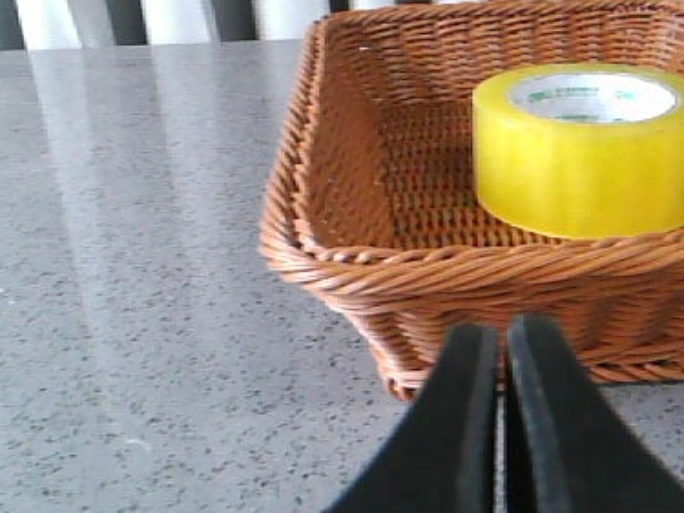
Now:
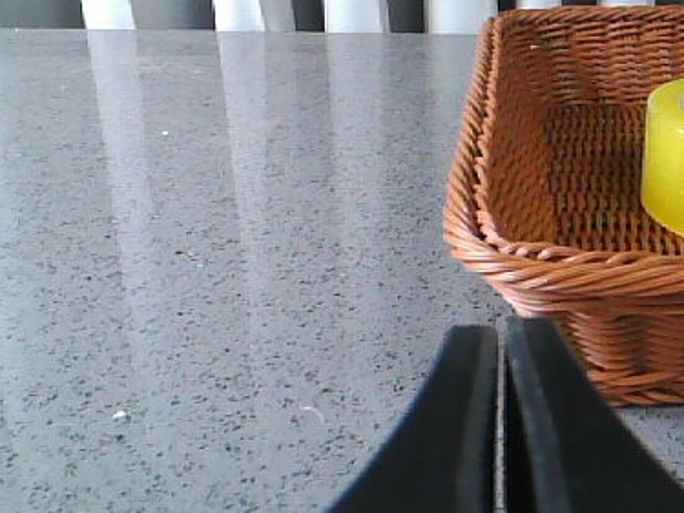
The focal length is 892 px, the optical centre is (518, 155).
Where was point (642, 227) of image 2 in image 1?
[477, 221]
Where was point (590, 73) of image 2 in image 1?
[422, 72]
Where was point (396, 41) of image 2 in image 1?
[225, 50]
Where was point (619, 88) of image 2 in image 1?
[452, 85]
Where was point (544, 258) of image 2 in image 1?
[362, 261]
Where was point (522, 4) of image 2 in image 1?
[354, 5]
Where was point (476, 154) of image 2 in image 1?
[296, 161]
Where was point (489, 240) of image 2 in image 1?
[306, 248]
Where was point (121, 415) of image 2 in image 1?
out of view
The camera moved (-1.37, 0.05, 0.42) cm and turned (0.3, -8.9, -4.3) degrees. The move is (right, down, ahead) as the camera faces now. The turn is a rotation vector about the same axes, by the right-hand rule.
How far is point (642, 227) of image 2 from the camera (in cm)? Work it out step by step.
Match in image 1: (477, 221)
Lens distortion: small
Corrected for the turn = (477, 221) rotated by (-0.3, 8.9, 4.3) degrees = (611, 228)
Shift in x = 611 - 642 = -31 px
Pixels from centre = 611 - 518 = 93 px
Depth = (focal length * move right - pixels from centre * move ahead) / shift = (892 * (-1.37) - 93 * 0.42) / (-31) = (-1222.04 - 39.06) / (-31) = -1261.1 / (-31) = 40.7 cm
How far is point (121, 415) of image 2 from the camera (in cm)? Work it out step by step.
Match in image 1: out of view, so can't triangulate
Depth by eye ~ 30.1 cm
